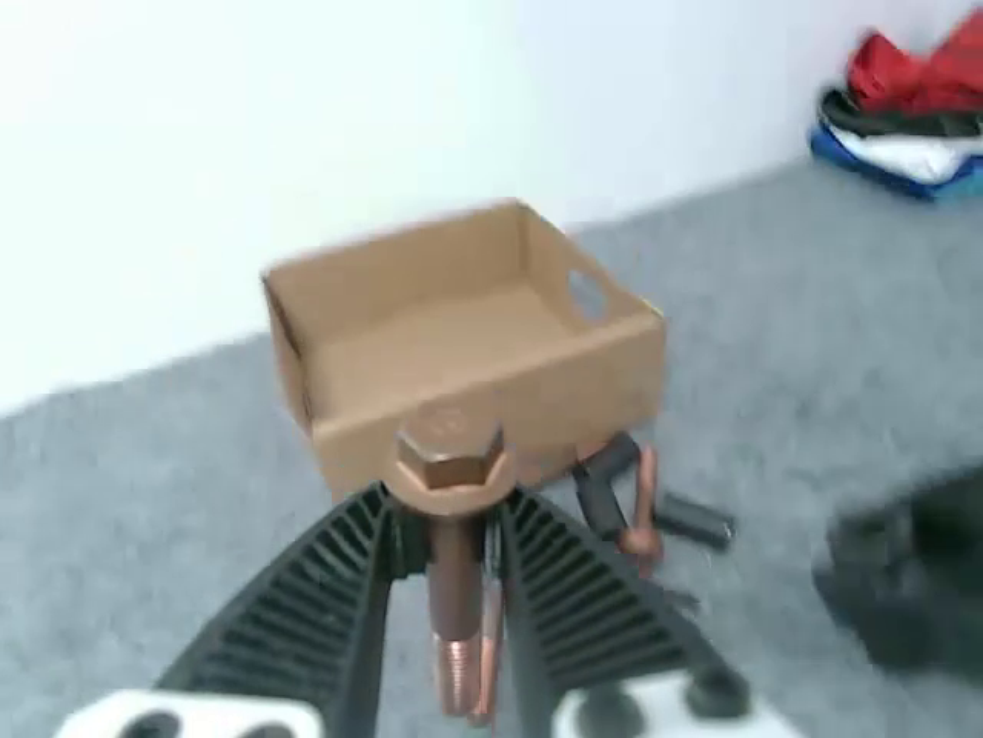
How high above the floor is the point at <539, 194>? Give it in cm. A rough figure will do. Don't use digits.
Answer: Four centimetres
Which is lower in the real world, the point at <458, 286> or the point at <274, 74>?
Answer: The point at <458, 286>
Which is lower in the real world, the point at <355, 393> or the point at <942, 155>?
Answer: The point at <355, 393>
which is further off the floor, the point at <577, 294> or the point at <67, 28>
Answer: The point at <67, 28>
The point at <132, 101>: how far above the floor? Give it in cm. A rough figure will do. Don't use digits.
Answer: Seventeen centimetres
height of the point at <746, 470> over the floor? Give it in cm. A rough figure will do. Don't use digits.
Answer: Zero centimetres
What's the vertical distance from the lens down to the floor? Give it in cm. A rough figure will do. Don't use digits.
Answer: Twenty-seven centimetres
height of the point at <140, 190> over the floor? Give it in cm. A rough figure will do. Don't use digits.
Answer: Twelve centimetres
